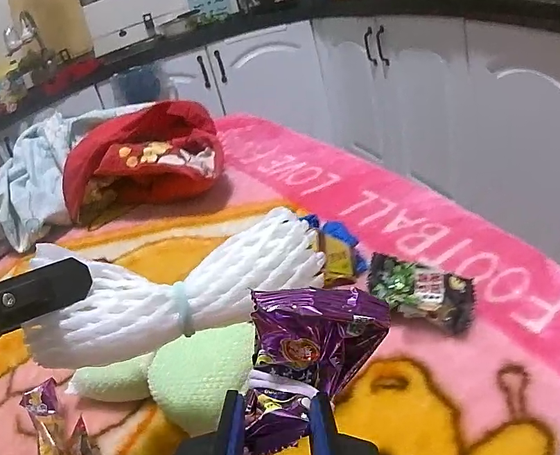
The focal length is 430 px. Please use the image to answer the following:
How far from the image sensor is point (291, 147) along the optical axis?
59.7 cm

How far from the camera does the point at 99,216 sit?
547 millimetres

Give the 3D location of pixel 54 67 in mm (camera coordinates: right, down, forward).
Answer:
(-985, -756, 1620)

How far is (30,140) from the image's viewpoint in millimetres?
569

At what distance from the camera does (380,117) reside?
135.5cm

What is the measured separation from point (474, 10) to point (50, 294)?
924mm

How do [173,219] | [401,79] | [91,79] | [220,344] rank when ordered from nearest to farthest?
[220,344] < [173,219] < [401,79] < [91,79]

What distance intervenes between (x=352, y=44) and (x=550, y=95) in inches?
31.17

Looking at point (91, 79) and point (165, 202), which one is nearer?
point (165, 202)

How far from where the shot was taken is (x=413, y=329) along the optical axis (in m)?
0.263

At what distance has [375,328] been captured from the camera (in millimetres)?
133

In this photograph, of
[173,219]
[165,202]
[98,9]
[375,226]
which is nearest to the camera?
[375,226]

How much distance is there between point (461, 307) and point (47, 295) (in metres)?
0.234

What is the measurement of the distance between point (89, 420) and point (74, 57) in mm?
1919

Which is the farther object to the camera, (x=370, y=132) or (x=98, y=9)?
(x=98, y=9)

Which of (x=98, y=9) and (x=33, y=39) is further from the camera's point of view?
(x=98, y=9)

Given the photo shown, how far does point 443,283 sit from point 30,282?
9.43 inches

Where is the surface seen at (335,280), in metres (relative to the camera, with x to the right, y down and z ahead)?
(0.035, 0.033, 0.268)

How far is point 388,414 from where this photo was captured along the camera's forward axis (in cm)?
21.1

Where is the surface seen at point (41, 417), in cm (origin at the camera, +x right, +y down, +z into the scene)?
(-16.1, 12.1, 23.1)

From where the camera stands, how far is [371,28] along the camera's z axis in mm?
1169

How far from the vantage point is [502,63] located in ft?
2.471

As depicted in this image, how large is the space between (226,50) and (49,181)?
110.3 cm
